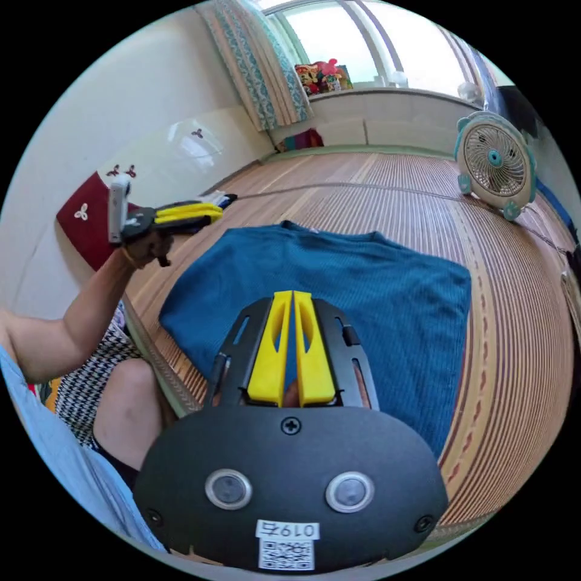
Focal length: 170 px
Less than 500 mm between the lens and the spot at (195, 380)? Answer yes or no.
yes
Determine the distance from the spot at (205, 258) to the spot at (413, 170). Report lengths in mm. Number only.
1103
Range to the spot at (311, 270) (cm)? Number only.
36.4
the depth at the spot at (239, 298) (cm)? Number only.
38.2
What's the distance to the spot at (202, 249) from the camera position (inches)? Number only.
25.9
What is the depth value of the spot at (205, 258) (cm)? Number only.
50.0
